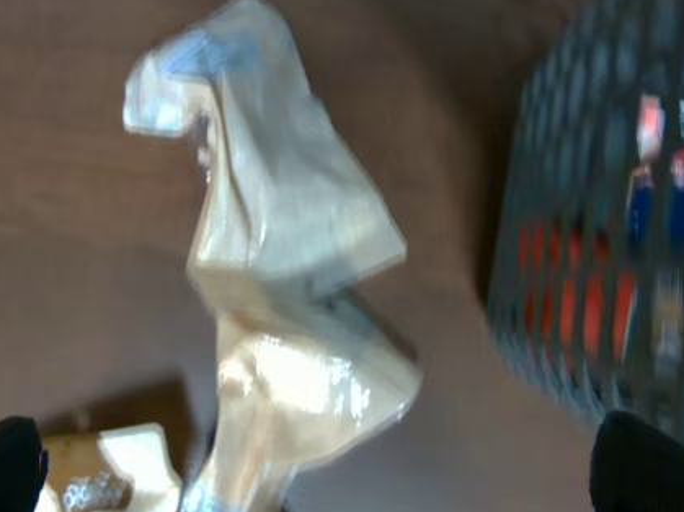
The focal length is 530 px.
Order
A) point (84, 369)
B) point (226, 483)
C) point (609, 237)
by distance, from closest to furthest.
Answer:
point (609, 237), point (226, 483), point (84, 369)

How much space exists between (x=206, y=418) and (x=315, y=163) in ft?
0.654

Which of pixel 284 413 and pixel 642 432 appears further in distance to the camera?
pixel 284 413

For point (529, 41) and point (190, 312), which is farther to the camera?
point (529, 41)

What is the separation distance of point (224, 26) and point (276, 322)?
210 millimetres

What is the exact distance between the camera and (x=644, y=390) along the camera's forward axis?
165mm

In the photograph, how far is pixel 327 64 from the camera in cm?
40.1

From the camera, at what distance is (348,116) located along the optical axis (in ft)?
1.312

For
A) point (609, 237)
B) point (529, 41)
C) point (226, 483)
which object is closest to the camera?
point (609, 237)

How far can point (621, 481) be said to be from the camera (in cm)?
9.1

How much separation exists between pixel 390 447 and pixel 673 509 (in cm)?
32.4

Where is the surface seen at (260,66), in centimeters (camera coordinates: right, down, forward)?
(-5.7, -13.0, 36.1)

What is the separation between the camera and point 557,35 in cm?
41.9

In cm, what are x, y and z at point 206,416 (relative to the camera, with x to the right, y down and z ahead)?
(-9.9, 11.7, 37.5)

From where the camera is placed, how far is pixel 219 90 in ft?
1.091

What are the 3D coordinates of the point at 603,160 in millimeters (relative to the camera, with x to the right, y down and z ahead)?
(102, -38, 222)

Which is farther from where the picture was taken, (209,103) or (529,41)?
(529,41)

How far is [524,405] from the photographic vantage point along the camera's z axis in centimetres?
39.8

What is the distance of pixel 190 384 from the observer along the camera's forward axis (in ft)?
1.231

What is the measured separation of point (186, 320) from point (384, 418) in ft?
0.509

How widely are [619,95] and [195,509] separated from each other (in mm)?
311

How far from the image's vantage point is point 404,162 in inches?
15.80

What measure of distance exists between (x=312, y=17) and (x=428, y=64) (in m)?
0.095
